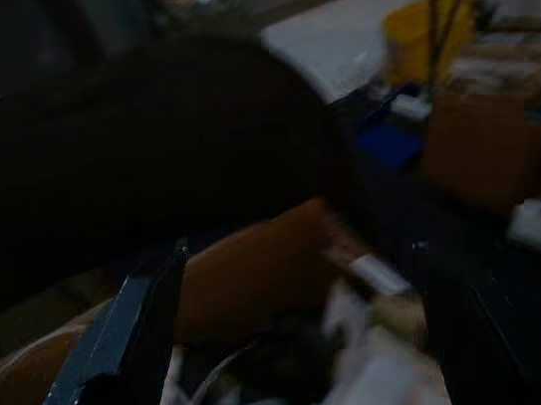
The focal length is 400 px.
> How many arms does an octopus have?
An octopus has eight arms.
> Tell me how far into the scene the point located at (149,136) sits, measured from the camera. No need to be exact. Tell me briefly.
Maybe 350mm.
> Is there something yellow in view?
Yes, there is a yellow object near the top right.
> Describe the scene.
This is a dark, blurry view of a cluttered space, with the dark gripper fingers at the bottom. An open brown box holding assorted items sits between them, and a large dark rounded shape is behind it. Toward the upper right are a yellow object, something blue and another brown box.
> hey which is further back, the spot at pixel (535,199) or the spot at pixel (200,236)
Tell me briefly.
Farther: the spot at pixel (535,199)
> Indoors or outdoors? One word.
Indoors
